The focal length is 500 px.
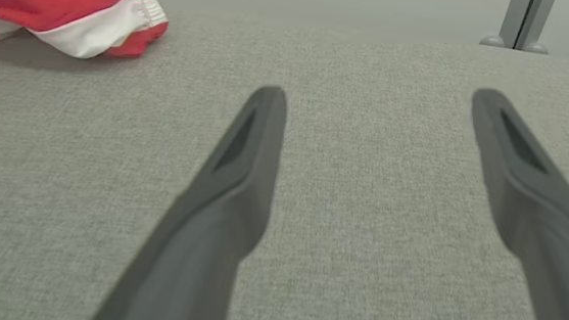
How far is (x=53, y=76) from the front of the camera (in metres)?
0.331

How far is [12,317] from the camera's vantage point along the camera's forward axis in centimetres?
21.6

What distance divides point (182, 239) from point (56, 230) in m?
0.185

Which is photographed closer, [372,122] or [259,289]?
[259,289]

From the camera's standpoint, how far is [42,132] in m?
0.290

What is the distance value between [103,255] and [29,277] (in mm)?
27

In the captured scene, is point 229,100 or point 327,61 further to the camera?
point 327,61

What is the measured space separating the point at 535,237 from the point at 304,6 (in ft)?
2.261

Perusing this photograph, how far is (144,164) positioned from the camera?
0.275 meters

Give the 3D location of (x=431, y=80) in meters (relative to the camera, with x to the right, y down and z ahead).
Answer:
(0.106, -0.057, 0.352)

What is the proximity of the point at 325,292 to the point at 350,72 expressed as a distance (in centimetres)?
18.0

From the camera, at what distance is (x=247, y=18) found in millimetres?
423

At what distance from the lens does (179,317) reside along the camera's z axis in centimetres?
7.1

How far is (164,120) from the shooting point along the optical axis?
0.300 m

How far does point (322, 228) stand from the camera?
0.244 meters

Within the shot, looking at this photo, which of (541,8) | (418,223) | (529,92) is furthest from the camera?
(541,8)

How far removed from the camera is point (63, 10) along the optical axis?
0.309m

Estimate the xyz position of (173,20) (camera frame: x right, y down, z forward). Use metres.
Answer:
(-0.086, -0.108, 0.402)

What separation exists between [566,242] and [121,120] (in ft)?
0.878

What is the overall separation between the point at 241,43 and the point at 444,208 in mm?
207

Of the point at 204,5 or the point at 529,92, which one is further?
the point at 204,5

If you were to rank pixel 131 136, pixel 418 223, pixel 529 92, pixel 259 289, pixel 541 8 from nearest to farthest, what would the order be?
1. pixel 259 289
2. pixel 418 223
3. pixel 131 136
4. pixel 529 92
5. pixel 541 8

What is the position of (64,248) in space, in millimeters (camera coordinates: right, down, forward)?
(-88, 35, 237)
